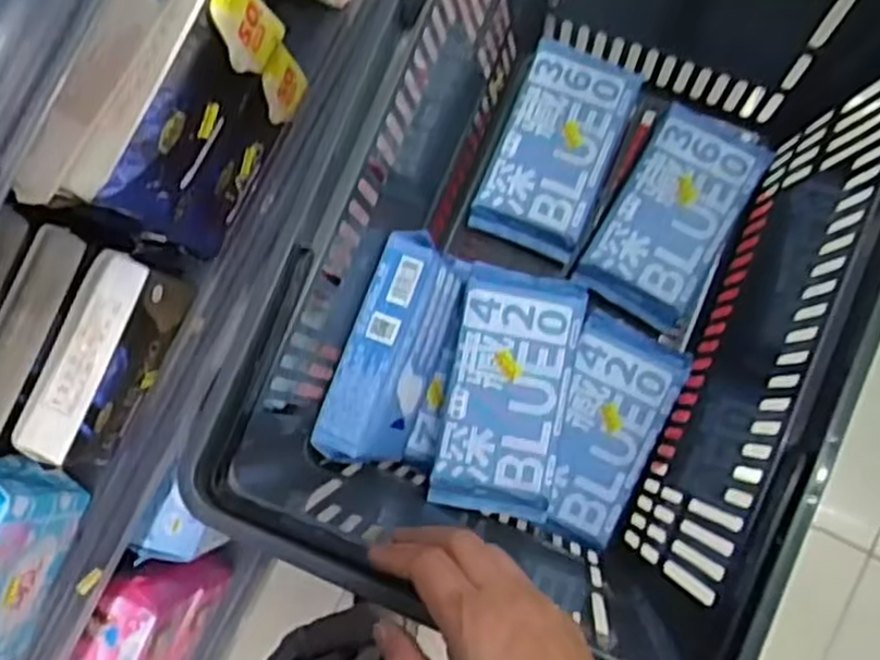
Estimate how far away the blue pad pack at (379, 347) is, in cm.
60.5
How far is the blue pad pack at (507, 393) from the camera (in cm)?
61.2
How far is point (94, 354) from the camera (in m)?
0.58
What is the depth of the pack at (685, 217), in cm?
65.5
